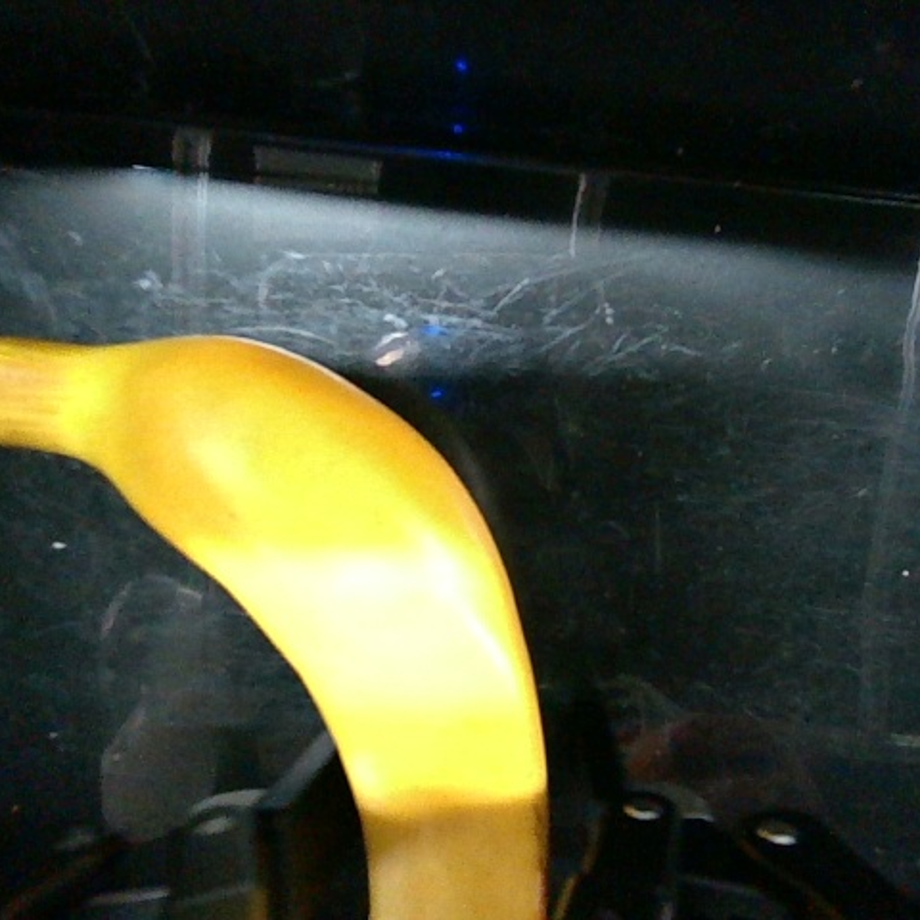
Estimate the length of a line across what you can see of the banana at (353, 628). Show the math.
Actual size ≈ 10.8 cm
Opposite edges: (105, 346), (545, 845)
Size in the image = √((545 − 105)² + (845 − 346)²) = 665 px
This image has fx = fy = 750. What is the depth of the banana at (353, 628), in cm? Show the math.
Depth = focal length × actual size ÷ size in the image = 750 × 10.8 ÷ 665 = 12.2 cm
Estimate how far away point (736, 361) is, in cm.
13.9
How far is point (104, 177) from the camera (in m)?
0.125
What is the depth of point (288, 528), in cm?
10.9
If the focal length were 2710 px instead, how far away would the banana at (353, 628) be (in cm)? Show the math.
Depth = focal length × actual size ÷ size in the image = 2710 × 10.8 ÷ 665 = 44.0 cm
